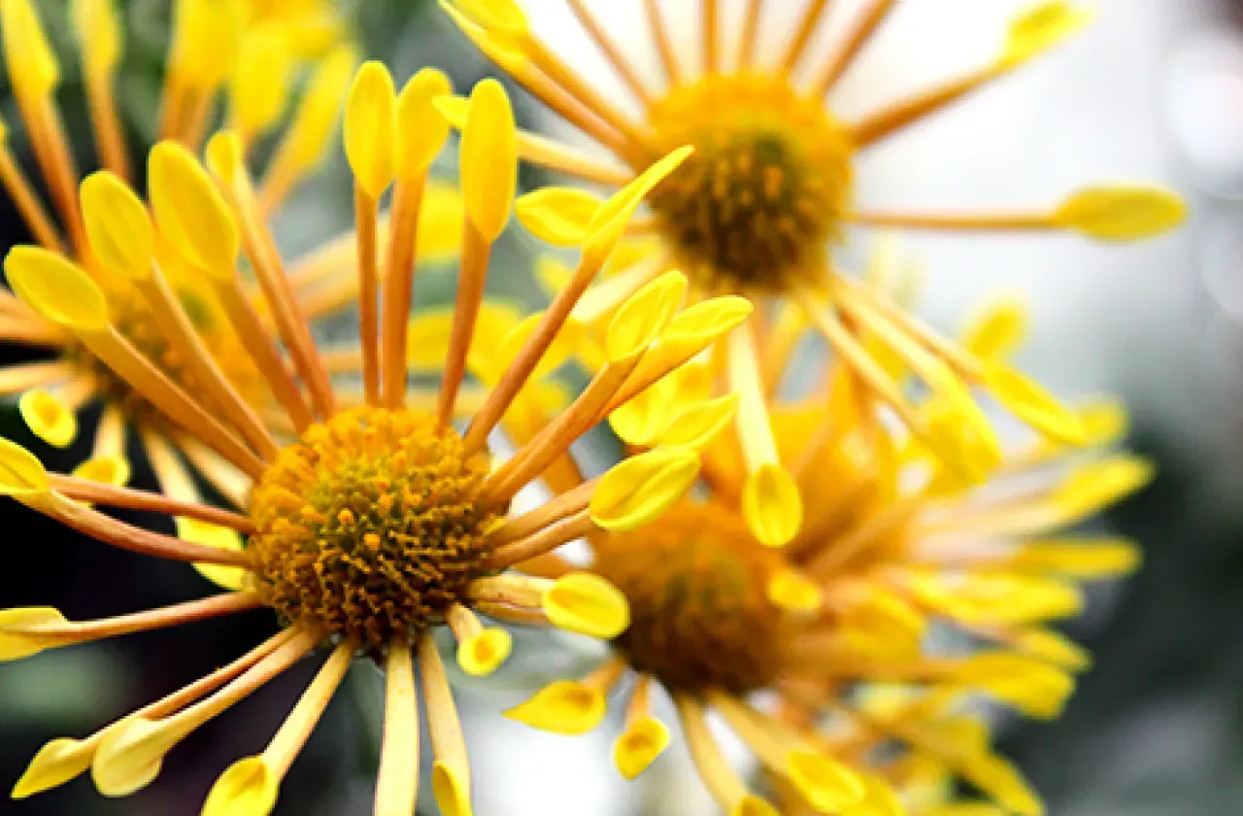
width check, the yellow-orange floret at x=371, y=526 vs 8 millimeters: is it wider yes
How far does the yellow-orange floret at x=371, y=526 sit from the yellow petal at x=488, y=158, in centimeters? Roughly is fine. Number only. 3
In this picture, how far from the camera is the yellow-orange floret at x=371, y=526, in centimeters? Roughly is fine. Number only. 14
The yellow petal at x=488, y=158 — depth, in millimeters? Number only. 136
